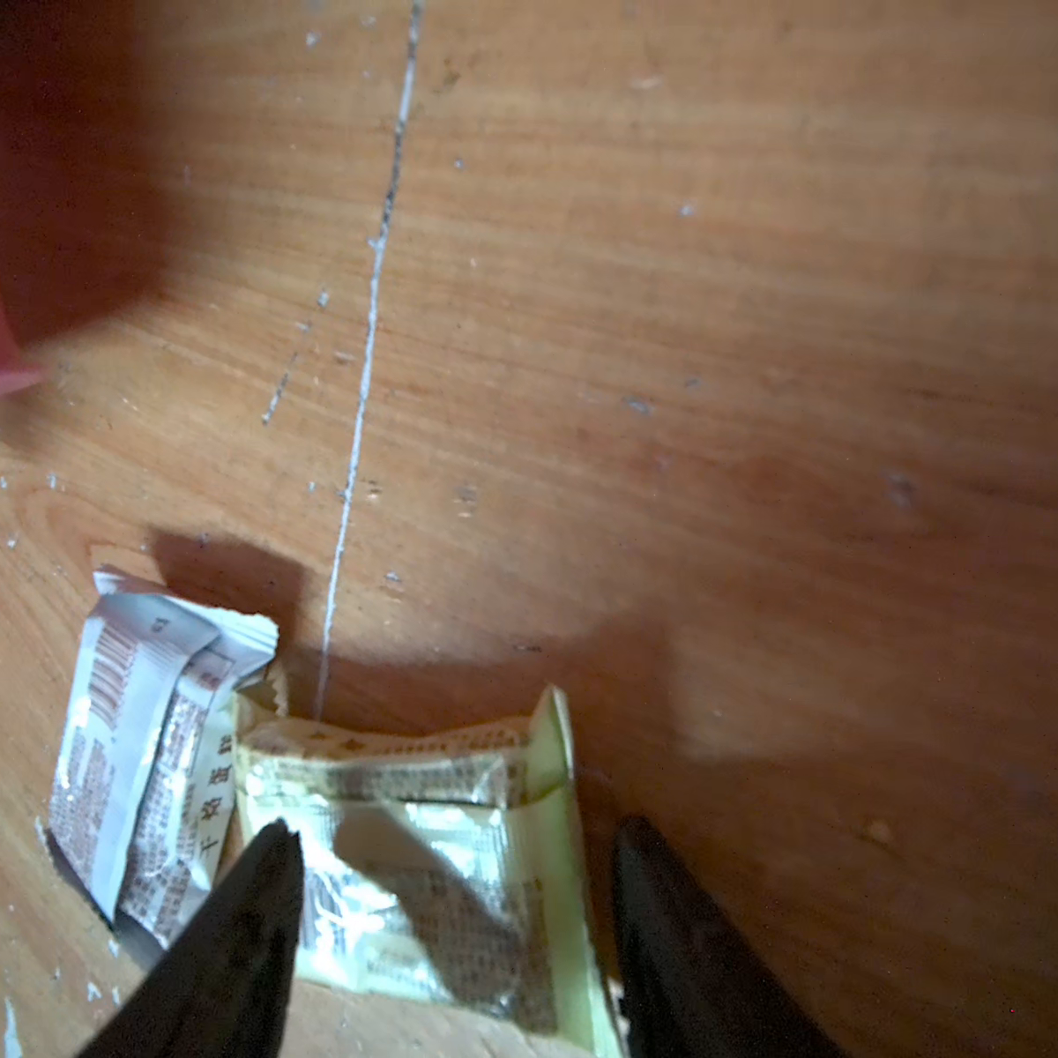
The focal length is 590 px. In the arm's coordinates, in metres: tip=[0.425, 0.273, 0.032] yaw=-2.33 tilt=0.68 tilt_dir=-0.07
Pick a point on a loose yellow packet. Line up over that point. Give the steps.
Loose yellow packet: at (420, 878)
Where the gripper would land: (458, 854)
Error right in the picture: about -0.004 m
Error up in the picture: about -0.002 m
Picture right, in the arm's axes = (cos(yaw), sin(yaw)) = (cos(-2.33), sin(-2.33)) = (-0.688, -0.725)
Picture up, in the arm's axes = (-sin(yaw), cos(yaw)) = (0.725, -0.688)
Move = error right * picture right + error up * picture up = -0.004 * (-0.688, -0.725) + (-0.002) * (0.725, -0.688) = (0.001, 0.004) m
Target = tip + move = (0.425, 0.273) + (0.001, 0.004) = (0.426, 0.277) m
Length of the move = sqrt(0.001^2 + 0.004^2) = 0.004 m
Lined up to begin with (within 0.02 m)? 0.004 < 0.02, so yes
